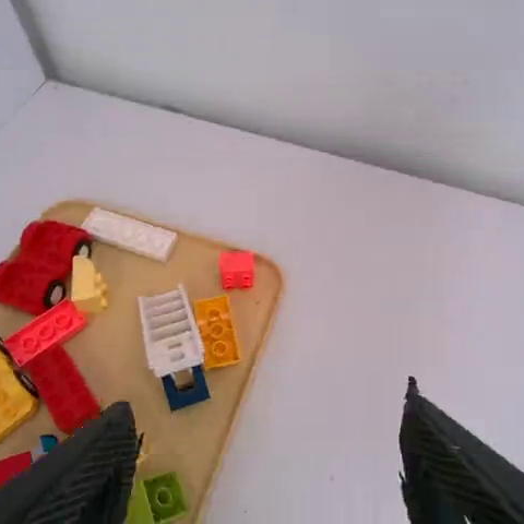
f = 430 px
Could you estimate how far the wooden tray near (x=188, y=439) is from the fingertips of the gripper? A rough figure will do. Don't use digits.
Two hundred seventy-nine millimetres.
